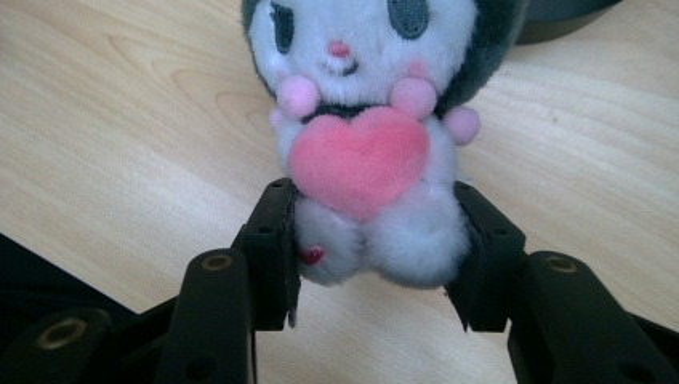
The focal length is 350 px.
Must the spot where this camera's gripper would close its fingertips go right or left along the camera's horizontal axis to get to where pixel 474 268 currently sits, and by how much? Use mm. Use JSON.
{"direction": "right", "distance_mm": 22}

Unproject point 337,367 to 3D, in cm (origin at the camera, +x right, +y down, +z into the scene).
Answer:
(-0.1, 10.1, 20.1)

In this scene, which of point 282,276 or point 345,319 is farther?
point 345,319

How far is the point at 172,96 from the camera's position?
203 mm

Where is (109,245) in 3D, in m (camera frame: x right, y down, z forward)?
(-0.138, 0.032, 0.209)

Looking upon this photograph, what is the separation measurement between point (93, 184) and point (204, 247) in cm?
7.8

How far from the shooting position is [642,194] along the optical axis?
0.603ft

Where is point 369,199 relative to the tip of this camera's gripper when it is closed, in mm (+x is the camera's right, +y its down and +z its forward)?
(-2, -7, -35)

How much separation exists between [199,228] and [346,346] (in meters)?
0.110

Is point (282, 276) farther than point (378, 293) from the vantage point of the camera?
No

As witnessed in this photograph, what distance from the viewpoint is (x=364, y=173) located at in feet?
0.246

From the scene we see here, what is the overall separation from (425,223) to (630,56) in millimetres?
185

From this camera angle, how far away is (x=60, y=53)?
8.18 inches

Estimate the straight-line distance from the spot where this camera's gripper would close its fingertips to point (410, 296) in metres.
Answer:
0.103

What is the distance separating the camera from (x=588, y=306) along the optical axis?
2.29 inches

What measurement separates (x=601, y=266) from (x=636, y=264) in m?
0.018

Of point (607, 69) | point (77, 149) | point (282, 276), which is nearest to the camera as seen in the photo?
point (282, 276)

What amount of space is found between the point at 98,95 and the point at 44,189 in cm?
6.7

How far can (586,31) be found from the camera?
18.3 cm

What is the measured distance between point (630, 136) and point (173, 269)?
26.5 centimetres

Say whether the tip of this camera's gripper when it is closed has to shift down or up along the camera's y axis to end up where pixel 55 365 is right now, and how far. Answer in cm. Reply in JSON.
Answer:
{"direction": "down", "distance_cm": 1.6}

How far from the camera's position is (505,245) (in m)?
0.073

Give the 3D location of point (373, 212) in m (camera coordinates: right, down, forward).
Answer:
(0.008, 0.004, 0.079)

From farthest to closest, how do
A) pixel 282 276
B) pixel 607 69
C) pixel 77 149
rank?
pixel 77 149 → pixel 607 69 → pixel 282 276

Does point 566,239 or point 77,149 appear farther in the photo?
point 77,149

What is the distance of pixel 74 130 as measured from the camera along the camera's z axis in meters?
0.209

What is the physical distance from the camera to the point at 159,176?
8.06 inches
